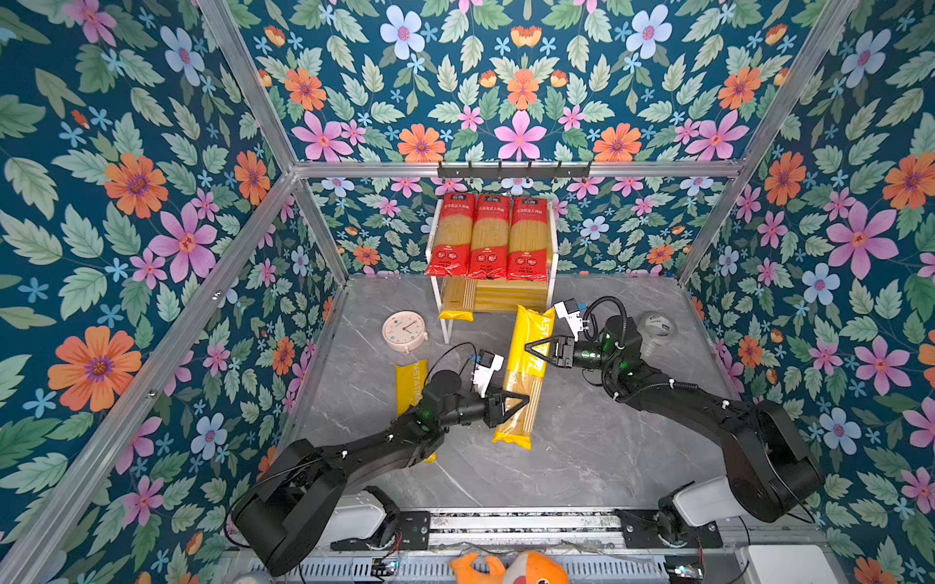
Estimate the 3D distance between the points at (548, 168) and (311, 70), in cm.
58.6
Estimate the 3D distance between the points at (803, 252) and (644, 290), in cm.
45.3
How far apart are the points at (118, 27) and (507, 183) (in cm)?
76.8
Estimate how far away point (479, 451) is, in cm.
86.9
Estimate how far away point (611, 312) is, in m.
1.140
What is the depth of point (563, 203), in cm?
105.3
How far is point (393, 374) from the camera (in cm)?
99.6
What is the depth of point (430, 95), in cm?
81.7
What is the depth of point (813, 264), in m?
0.764
